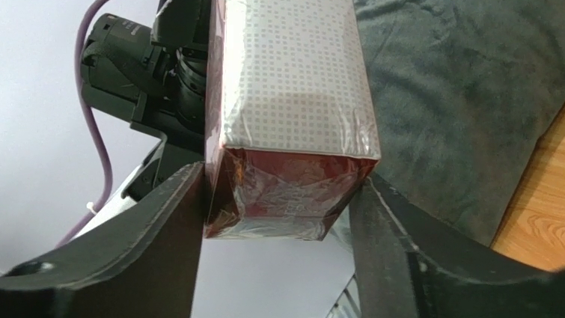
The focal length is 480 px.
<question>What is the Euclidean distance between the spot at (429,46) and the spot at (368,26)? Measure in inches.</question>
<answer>Around 3.4 in</answer>
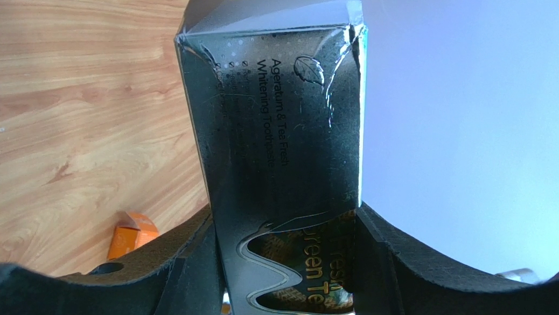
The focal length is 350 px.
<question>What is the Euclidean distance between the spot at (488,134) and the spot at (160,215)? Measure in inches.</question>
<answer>Around 25.1 in</answer>
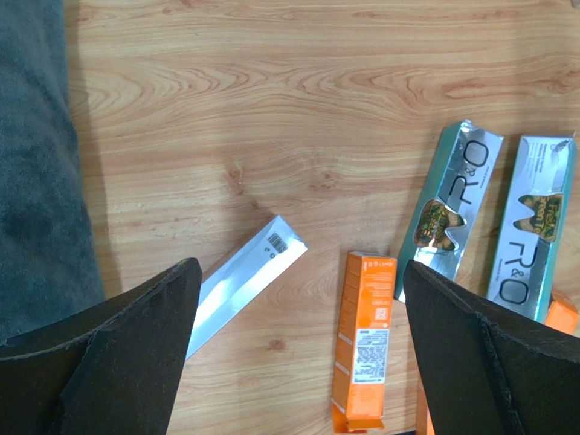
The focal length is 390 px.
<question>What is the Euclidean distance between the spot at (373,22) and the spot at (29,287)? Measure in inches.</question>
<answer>Around 15.1 in</answer>
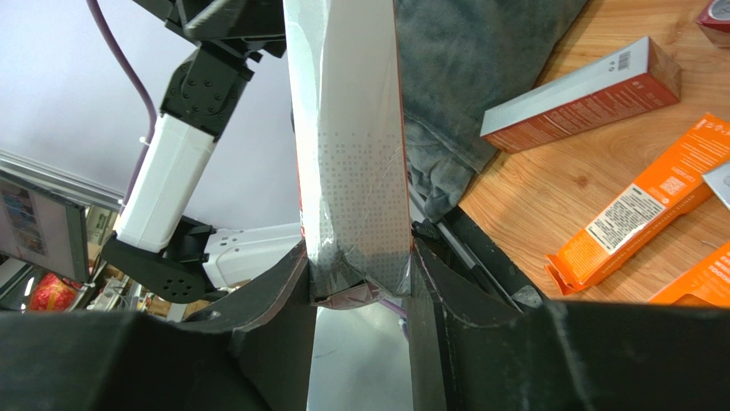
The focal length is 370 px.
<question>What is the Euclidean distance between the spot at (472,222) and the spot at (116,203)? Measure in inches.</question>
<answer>Around 26.5 in</answer>
